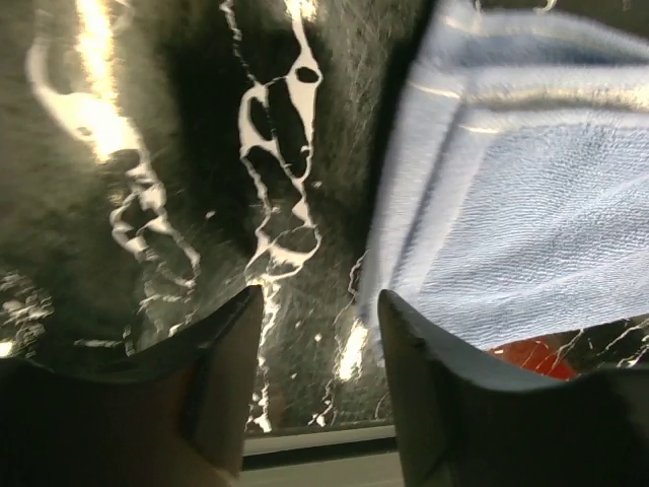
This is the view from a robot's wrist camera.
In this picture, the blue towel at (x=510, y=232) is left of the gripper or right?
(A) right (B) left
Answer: (A)
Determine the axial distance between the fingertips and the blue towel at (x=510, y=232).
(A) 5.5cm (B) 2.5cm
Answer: (B)
